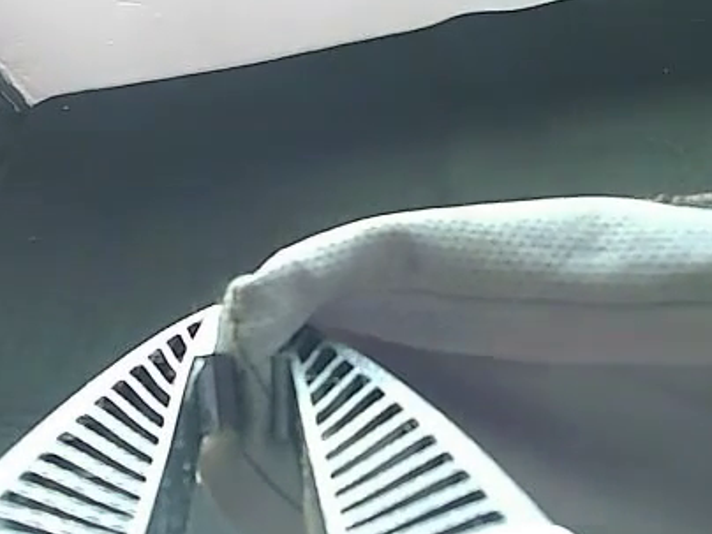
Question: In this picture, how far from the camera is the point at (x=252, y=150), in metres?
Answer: 0.599 m

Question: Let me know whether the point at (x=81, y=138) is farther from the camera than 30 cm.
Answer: yes

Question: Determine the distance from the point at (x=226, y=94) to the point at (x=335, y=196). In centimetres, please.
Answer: 16.7 cm

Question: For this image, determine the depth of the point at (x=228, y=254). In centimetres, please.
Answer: 54.7 cm

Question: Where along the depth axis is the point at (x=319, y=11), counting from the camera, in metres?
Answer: 0.618 m

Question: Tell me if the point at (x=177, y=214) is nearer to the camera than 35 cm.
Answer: no

